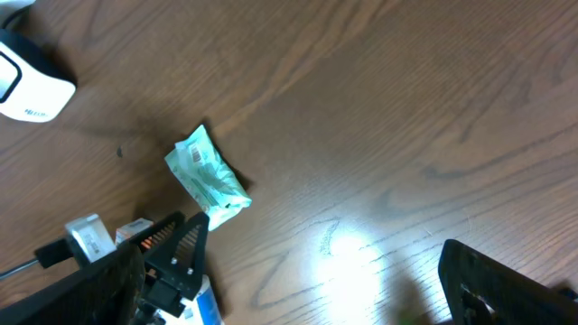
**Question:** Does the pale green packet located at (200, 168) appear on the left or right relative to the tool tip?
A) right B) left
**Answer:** B

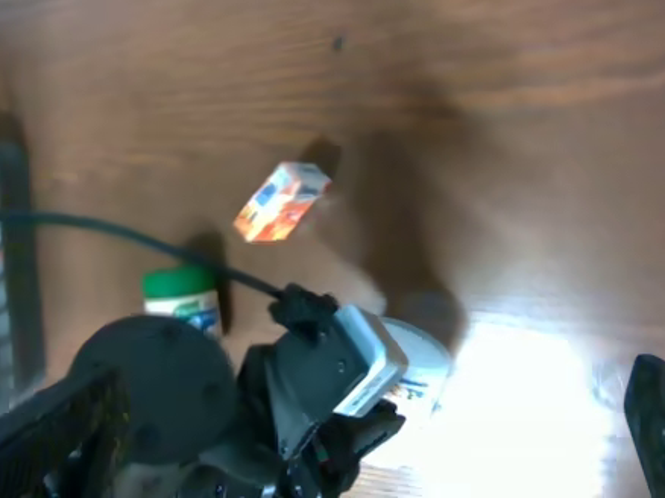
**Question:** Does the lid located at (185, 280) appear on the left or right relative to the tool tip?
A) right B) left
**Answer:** B

